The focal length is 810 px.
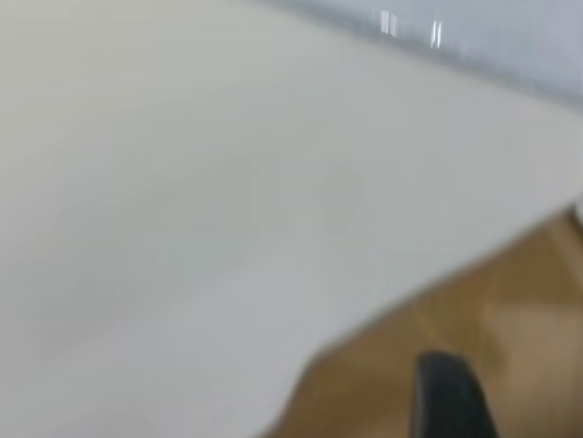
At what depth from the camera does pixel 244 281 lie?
1.532 ft

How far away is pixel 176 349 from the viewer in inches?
17.80

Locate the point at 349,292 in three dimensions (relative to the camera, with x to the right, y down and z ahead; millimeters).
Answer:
(33, 42, 469)

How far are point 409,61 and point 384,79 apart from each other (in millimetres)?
21

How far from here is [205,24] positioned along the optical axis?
51.9 centimetres

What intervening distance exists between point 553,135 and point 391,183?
10.8cm

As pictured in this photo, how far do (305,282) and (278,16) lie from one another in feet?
0.58

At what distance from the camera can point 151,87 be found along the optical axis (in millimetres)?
504

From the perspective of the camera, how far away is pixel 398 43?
52.5cm

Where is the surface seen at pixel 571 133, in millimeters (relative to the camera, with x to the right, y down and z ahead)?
(174, -53, 511)

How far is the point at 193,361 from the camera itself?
1.478ft

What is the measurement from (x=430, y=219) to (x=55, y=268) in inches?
8.66

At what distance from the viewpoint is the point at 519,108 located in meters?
0.52

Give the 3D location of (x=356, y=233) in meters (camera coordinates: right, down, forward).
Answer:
(0.038, 0.009, 0.481)

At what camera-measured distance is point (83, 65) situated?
505 mm

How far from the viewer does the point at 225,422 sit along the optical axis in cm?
44.1

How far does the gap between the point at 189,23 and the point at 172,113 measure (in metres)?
0.06

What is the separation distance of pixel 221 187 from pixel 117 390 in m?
0.13
